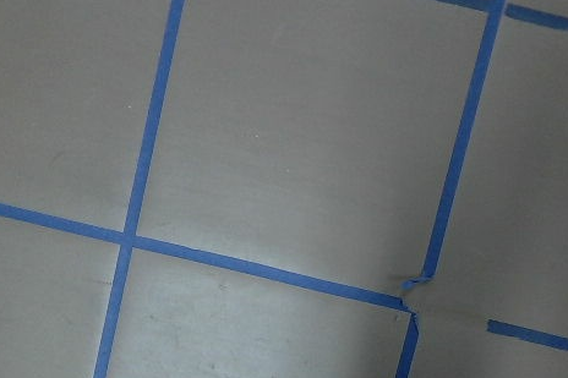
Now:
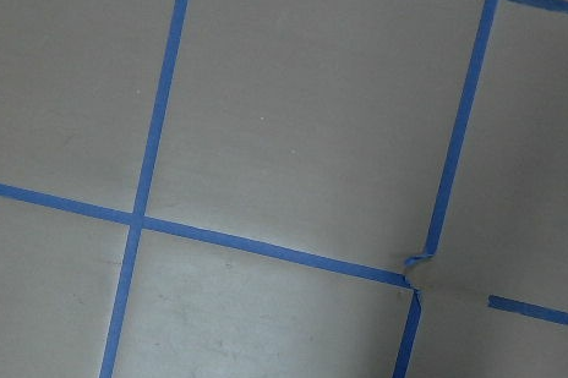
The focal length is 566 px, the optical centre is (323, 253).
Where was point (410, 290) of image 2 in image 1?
[408, 313]
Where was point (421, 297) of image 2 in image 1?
[419, 321]
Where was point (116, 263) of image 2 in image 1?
[107, 283]
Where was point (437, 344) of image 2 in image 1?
[435, 369]
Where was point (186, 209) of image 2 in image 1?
[179, 229]
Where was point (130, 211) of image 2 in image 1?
[121, 230]
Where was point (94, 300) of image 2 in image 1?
[84, 320]
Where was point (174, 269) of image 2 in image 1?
[166, 290]
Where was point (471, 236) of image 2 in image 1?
[471, 259]
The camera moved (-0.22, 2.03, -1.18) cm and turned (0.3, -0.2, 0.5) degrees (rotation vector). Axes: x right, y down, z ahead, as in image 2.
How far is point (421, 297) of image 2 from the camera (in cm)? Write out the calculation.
Same point in image 1: (419, 321)
Lens distortion: small
Without the rotation = (419, 321) rotated by (-0.3, 0.2, -0.5) degrees = (422, 323)
Parallax in y = 323 − 297 = 26 px
Pixels from centre = 323 − 253 = 70 px
Depth = (focal length × move down − pixels from centre × move ahead) / parallax = (566 × 2.03 − 70 × (-1.18)) / 26 = (1148.98 − (-82.6)) / 26 = 1231.58 / 26 = 47.4 cm
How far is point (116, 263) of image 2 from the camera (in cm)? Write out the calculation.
Same point in image 1: (107, 283)
Lens distortion: small
Without the rotation = (107, 283) rotated by (-0.3, 0.2, -0.5) degrees = (109, 288)
Parallax in y = 288 − 263 = 25 px
Pixels from centre = 288 − 253 = 35 px
Depth = (focal length × move down − pixels from centre × move ahead) / parallax = (566 × 2.03 − 35 × (-1.18)) / 25 = (1148.98 − (-41.3)) / 25 = 1190.28 / 25 = 47.6 cm
